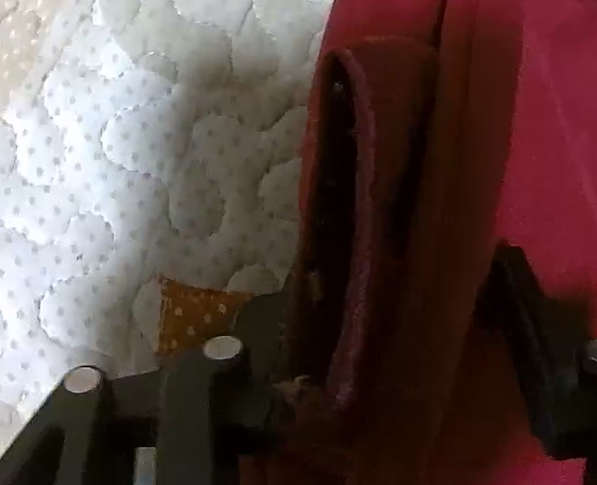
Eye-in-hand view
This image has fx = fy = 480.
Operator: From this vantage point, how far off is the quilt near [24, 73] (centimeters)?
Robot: About 11.1 cm.
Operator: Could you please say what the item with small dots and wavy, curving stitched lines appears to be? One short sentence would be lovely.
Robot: It appears to be a quilt or quilted bedcover.
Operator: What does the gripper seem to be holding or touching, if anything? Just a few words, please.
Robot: Folded red fabric.
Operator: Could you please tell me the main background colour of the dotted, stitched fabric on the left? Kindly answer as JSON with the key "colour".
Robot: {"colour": "white"}
